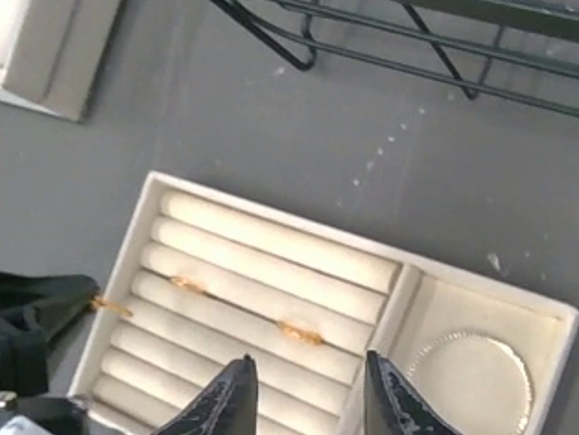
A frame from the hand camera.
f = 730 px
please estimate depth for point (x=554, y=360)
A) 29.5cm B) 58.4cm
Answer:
A) 29.5cm
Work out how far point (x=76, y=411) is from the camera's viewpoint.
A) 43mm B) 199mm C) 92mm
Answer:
B) 199mm
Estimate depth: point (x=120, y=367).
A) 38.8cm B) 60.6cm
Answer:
A) 38.8cm
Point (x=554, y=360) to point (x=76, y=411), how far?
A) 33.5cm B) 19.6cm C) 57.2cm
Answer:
B) 19.6cm
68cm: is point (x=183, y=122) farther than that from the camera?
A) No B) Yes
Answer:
A) No
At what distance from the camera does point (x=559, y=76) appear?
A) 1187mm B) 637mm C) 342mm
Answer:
C) 342mm
